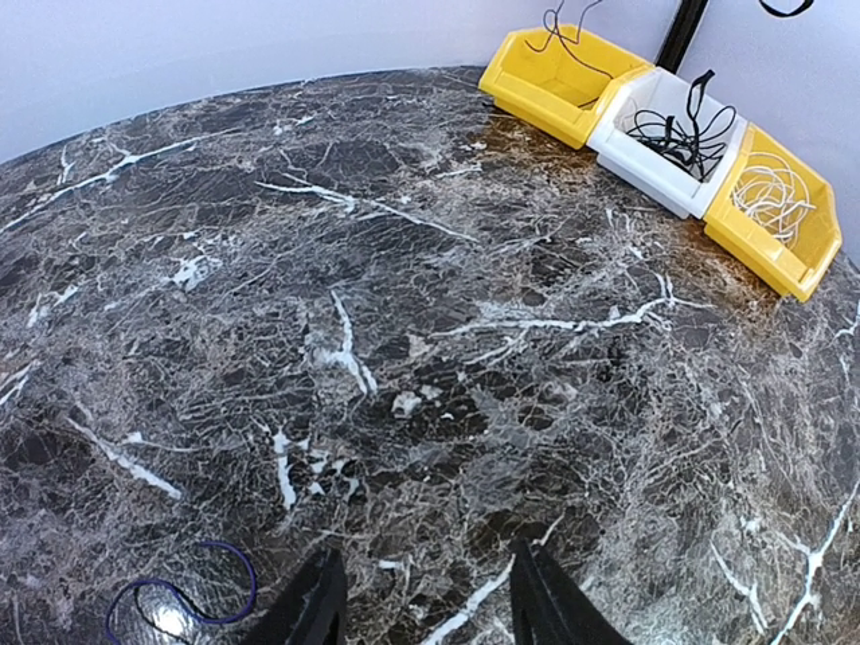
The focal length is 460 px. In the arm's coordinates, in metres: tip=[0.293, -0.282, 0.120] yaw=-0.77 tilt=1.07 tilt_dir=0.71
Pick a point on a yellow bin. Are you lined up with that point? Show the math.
Yellow bin: pixel (796, 269)
Going straight down, the gripper lands at: (389, 596)
Offset right in the image ≈ 0.330 m
Offset up in the image ≈ 0.201 m
Image right, in the arm's axes = (cos(yaw), sin(yaw)) = (cos(-0.77), sin(-0.77)) = (0.718, -0.696)
Image up, in the arm's axes = (-sin(yaw), cos(yaw)) = (0.696, 0.718)
Move = offset right · image right + offset up · image up = 0.330 · (0.718, -0.696) + 0.201 · (0.696, 0.718) = (0.377, -0.085) m
New position = tip + move = (0.293, -0.282) + (0.377, -0.085) = (0.670, -0.367) m
Distance to move = √(0.377² + (-0.085)²) = 0.386 m
Lined up (within 0.02 m)? 0.386 ≥ 0.02, so no
